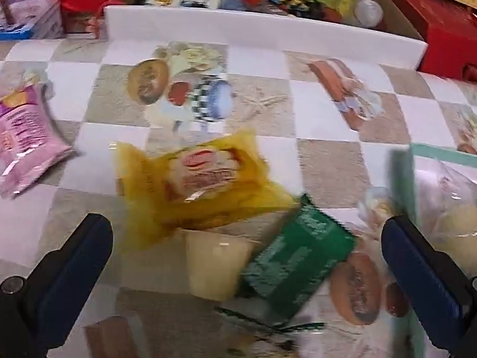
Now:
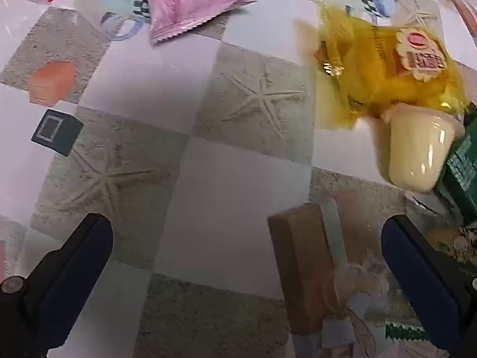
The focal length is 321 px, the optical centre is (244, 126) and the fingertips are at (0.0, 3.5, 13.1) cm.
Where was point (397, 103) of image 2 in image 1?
[181, 227]
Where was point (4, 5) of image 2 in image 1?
out of view
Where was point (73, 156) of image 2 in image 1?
out of view
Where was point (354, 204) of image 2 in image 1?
[157, 316]
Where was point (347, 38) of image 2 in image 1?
[128, 176]
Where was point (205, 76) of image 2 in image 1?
[43, 220]
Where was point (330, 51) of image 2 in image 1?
[124, 187]
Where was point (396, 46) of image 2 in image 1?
[166, 175]
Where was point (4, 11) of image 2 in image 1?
out of view
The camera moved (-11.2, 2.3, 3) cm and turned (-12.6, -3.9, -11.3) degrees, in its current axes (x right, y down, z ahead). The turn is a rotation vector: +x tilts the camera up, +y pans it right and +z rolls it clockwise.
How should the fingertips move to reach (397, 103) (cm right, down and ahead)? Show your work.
Match in image 1: (181, 227)
Lens distortion: too large to triangulate
Estimated depth ≈ 15.9 cm
Right of the camera ≈ 8.2 cm
Down from the camera ≈ -1.2 cm
From the fingertips = (right, down, depth) - fingertips = (8.2, -1.2, 15.9) - (0.0, 3.5, 13.1) = (8.2, -4.7, 2.8) cm
Between the fingers? no
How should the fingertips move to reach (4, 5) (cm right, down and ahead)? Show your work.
Match in image 1: out of view, so can't triangulate
Estimated depth ≈ 16.1 cm
Right of the camera ≈ -16.3 cm
Down from the camera ≈ -8.2 cm
From the fingertips = (right, down, depth) - fingertips = (-16.3, -8.2, 16.1) - (0.0, 3.5, 13.1) = (-16.3, -11.7, 3.0) cm
Between the fingers? no
